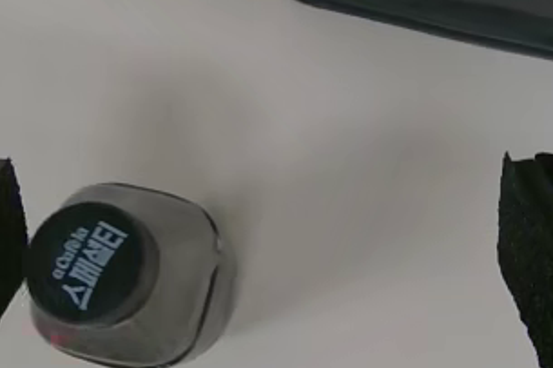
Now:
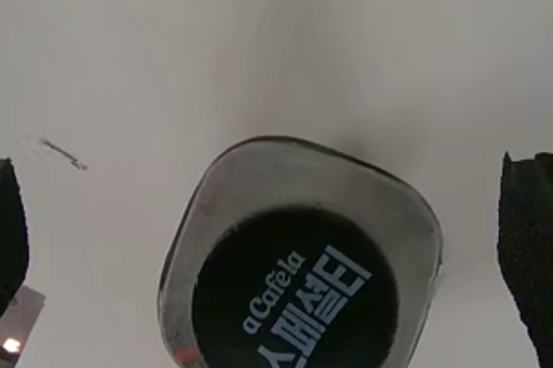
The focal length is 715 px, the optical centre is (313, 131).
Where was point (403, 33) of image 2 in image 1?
[242, 124]
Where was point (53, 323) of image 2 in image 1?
out of view
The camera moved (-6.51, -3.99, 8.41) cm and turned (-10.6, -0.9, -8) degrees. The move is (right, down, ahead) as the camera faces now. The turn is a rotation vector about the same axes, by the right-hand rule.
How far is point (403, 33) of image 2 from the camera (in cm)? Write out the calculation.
In image 1: (242, 124)
Lens distortion: small
Without the rotation = (242, 124) rotated by (10.6, 0.9, 8) degrees = (263, -19)
Shift in x = 263 − 403 = -140 px
Pixels from centre = 263 − 313 = -50 px
Depth = (focal length × move right − pixels from centre × move ahead) ÷ shift = (715 × (-6.51) − (-50) × 8.41) ÷ (-140) = (-4654.65 − (-420.5)) ÷ (-140) = -4234.15 ÷ (-140) = 30.2 cm
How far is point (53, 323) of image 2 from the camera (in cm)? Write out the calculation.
In image 1: out of view, so can't triangulate
Depth by eye ≈ 29.1 cm
